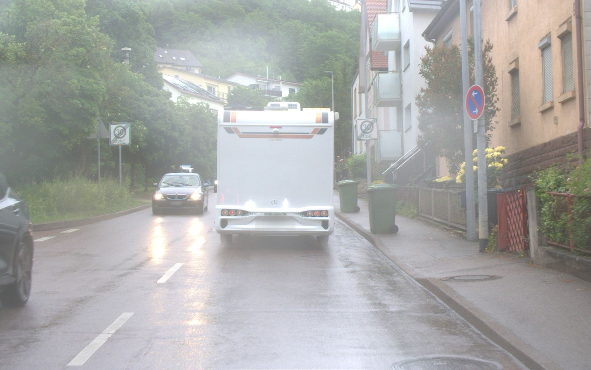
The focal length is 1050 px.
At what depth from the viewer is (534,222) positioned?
1625 cm

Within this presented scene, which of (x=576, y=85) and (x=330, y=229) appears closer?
(x=330, y=229)

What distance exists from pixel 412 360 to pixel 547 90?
17.0m

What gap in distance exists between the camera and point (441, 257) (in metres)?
18.0

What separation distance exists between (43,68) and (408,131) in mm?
22103

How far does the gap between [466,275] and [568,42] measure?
31.9 feet

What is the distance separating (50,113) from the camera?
100 feet

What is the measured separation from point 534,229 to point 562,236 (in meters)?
2.00

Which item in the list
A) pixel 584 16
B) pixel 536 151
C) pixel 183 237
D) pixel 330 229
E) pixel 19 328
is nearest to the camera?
pixel 19 328

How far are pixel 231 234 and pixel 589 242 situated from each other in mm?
7986

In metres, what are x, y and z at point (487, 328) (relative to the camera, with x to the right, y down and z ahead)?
(1.78, 1.34, 9.68)

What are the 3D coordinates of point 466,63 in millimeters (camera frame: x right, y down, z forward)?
(4067, -2754, 24865)

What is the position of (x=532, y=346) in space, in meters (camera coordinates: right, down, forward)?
(1.91, 1.31, 8.44)

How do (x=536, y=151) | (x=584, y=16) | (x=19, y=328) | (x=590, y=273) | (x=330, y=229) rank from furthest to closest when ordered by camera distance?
(x=536, y=151) > (x=584, y=16) > (x=330, y=229) > (x=590, y=273) > (x=19, y=328)

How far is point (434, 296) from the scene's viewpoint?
1253cm

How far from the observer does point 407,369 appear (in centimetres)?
807

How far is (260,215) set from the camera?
760 inches

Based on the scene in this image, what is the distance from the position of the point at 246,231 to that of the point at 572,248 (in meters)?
7.11

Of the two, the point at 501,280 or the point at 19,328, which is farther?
the point at 501,280

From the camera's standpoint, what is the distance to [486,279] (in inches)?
528

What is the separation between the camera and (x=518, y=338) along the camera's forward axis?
29.3 ft

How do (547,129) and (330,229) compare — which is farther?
(547,129)

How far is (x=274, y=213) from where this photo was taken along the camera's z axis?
19310 mm
